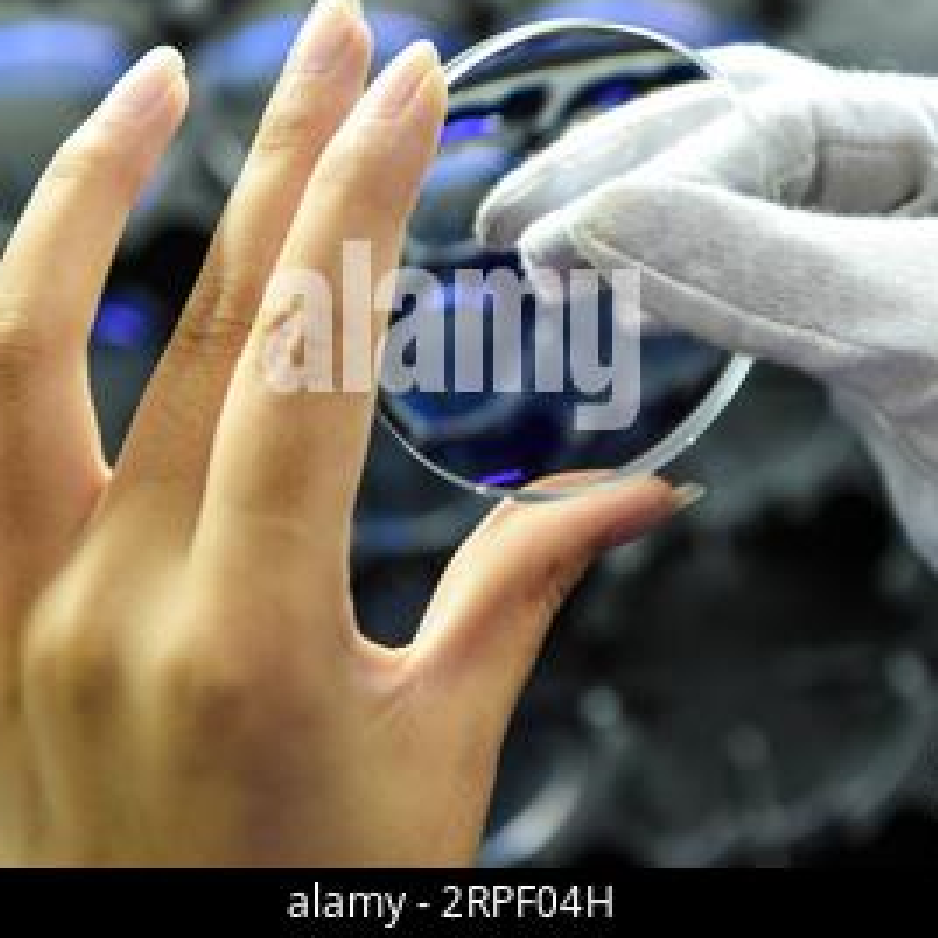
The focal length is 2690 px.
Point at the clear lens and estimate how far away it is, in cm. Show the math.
Location: (547, 327)
Edges: (537, 495), (544, 22)
Span in pixels = √((544 − 537)² + (495 − 22)²) = 473 px
True span ≈ 6.9 cm
Distance from the camera = focal length × true span ÷ span in pixels = 2690 × 6.9 ÷ 473 = 39.2 cm
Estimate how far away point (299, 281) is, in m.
0.351
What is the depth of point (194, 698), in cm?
35.4
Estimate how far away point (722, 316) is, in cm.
37.2
